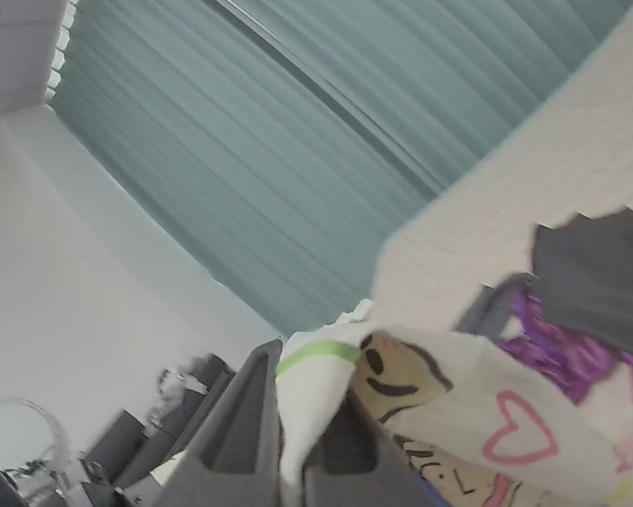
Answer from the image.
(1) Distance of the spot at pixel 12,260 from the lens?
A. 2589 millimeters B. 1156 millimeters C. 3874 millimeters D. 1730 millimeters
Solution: D
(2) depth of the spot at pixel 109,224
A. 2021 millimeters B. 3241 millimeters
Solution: A
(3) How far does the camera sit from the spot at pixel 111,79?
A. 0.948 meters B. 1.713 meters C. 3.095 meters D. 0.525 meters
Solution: B
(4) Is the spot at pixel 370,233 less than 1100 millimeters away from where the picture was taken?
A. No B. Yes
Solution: A
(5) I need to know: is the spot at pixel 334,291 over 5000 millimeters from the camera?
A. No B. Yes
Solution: A
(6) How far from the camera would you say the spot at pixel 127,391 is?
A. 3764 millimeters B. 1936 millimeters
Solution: B
